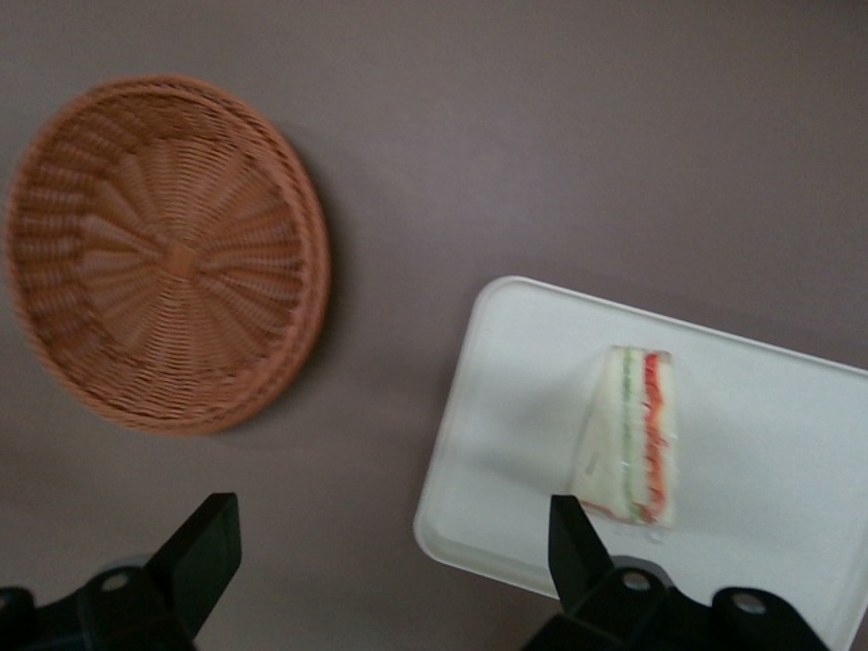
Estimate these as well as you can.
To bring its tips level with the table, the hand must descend 30.0 centimetres.
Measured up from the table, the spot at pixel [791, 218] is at 0.0 centimetres.
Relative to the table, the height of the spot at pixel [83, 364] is 3.9 centimetres.
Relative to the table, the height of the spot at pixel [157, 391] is 2.7 centimetres.
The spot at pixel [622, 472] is 7.9 centimetres above the table.
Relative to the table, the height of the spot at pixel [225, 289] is 1.5 centimetres.
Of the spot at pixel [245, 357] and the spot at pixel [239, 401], the spot at pixel [245, 357] is lower.
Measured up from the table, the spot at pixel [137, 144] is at 1.6 centimetres.
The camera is 45.3 centimetres above the table.
